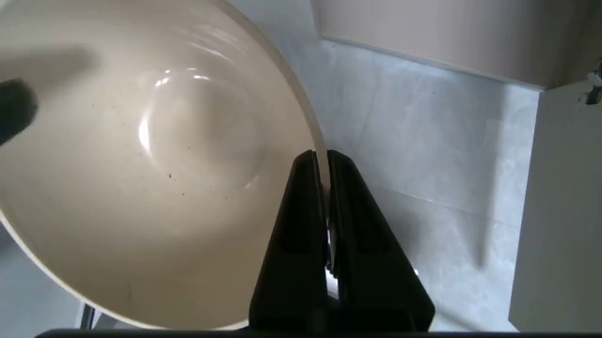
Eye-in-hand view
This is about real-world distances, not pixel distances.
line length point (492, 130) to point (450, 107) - 9 cm.
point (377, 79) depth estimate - 65 cm.
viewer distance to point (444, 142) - 64 cm.
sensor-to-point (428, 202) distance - 64 cm.
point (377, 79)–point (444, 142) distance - 19 cm.
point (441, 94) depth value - 63 cm.
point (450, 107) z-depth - 63 cm.
